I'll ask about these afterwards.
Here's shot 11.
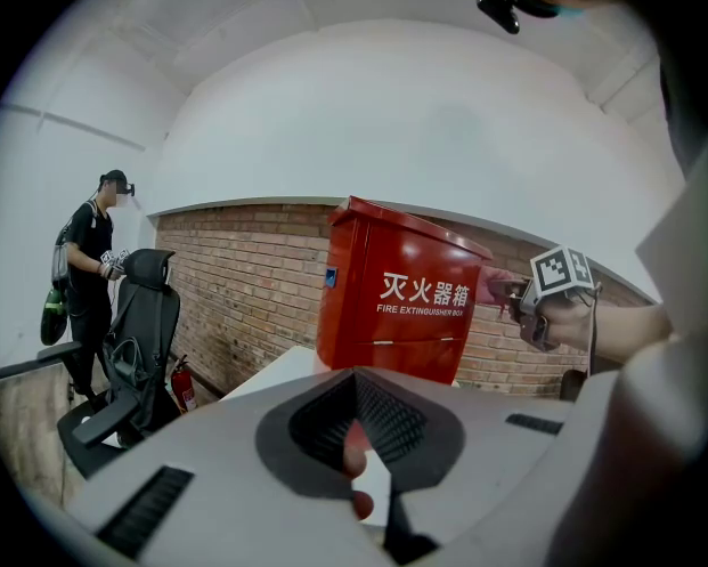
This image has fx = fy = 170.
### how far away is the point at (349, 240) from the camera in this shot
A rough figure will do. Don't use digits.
Twenty-six centimetres.

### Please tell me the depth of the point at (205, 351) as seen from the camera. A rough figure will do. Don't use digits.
One hundred two centimetres.

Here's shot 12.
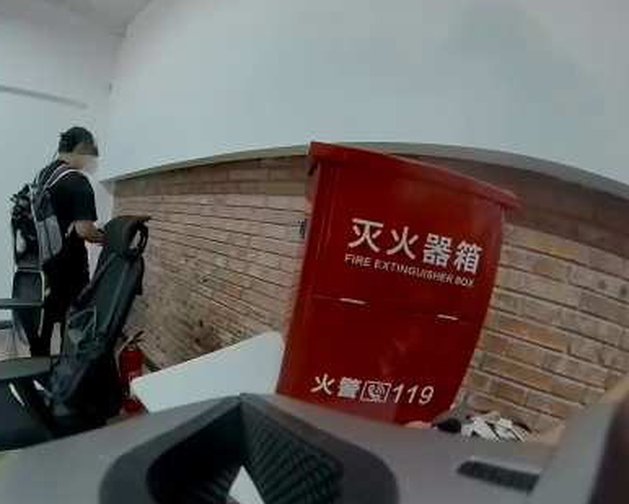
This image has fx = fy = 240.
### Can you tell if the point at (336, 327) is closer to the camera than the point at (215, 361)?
Yes.

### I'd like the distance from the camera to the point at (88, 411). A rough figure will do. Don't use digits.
Forty-eight centimetres.

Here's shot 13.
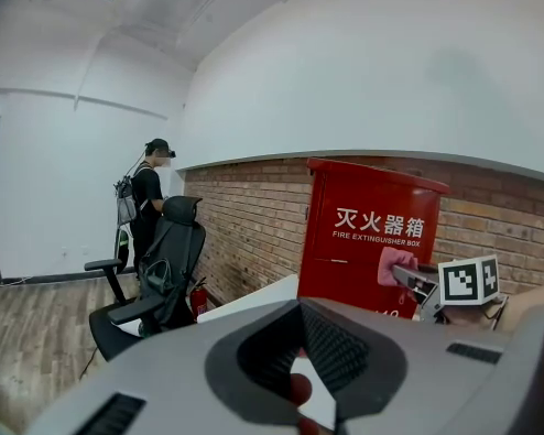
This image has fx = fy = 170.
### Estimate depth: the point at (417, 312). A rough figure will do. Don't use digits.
Fifty-one centimetres.

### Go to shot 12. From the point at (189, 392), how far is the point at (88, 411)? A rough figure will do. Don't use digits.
Forty-eight centimetres.

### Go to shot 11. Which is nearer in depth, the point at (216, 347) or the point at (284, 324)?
The point at (284, 324).

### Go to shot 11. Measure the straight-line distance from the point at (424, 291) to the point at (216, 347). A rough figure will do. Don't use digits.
One hundred thirty-seven centimetres.

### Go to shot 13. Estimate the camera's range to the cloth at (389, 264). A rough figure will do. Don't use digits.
Twenty-nine centimetres.

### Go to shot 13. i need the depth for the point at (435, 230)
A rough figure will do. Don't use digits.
Twenty-nine centimetres.

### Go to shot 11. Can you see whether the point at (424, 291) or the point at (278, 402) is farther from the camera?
The point at (424, 291).

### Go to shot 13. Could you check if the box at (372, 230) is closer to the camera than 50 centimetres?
Yes.

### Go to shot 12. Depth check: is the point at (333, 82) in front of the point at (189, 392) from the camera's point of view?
No.

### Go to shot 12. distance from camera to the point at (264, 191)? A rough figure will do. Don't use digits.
One hundred one centimetres.

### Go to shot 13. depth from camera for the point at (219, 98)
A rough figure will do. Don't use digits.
One hundred thirty-nine centimetres.

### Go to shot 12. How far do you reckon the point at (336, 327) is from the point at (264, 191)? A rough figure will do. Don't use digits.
Seventy-seven centimetres.

